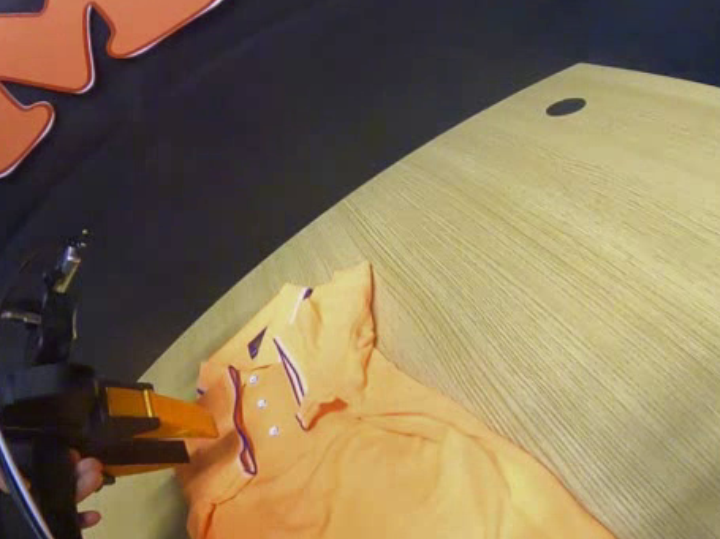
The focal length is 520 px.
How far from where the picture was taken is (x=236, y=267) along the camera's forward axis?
733 millimetres

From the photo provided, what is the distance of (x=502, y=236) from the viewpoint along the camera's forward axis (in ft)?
1.468

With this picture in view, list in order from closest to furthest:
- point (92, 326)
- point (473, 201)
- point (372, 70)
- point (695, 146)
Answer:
point (695, 146) < point (473, 201) < point (372, 70) < point (92, 326)

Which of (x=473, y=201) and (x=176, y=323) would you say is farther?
(x=176, y=323)

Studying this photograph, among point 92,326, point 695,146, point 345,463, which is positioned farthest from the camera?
point 92,326

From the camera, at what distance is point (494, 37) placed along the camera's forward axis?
0.625 m

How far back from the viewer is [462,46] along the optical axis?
2.049 ft

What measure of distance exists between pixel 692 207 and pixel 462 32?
424mm

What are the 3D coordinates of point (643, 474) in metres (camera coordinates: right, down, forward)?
(0.149, 0.122, 0.219)

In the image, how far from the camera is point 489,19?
602mm

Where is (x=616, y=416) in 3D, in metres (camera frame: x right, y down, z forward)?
(0.148, 0.095, 0.255)

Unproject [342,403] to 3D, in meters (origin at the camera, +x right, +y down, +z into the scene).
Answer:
(-0.016, 0.116, 0.383)

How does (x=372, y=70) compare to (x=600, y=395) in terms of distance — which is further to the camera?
(x=372, y=70)

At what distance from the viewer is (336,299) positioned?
0.495 metres

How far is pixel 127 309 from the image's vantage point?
2.313 feet

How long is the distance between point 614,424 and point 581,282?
137mm

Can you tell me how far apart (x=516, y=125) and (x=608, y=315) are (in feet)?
1.278

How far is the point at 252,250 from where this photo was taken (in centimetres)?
72.7

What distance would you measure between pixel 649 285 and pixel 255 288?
1.651 feet

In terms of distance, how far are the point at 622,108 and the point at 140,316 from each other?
0.713 m

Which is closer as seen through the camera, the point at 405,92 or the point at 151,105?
the point at 151,105

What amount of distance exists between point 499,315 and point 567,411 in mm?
114

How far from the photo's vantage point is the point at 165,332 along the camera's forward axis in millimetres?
750
